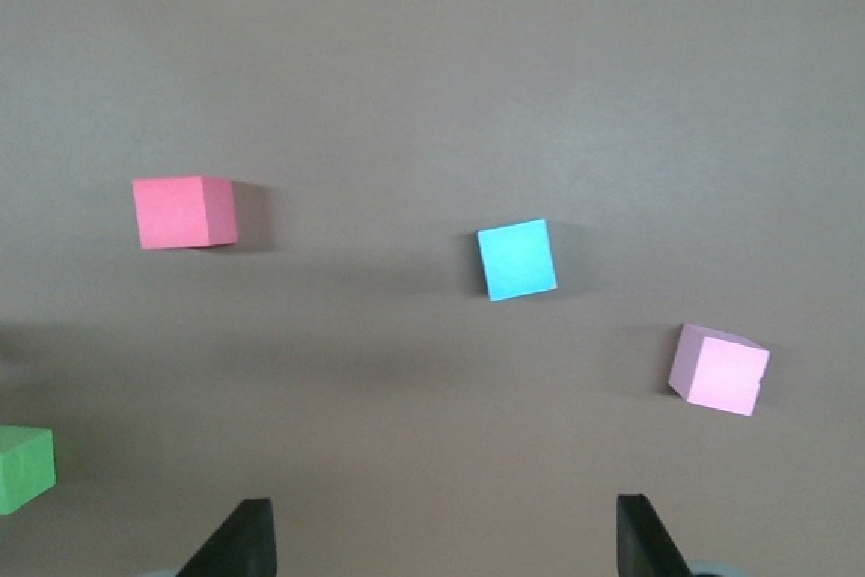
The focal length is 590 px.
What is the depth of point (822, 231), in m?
0.55
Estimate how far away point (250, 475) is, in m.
0.59
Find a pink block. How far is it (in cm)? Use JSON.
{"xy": [718, 365], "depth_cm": 51.0}
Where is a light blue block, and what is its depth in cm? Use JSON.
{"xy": [517, 252], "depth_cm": 49.6}
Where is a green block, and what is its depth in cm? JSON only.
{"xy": [27, 473], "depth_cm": 55.0}
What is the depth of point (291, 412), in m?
0.58
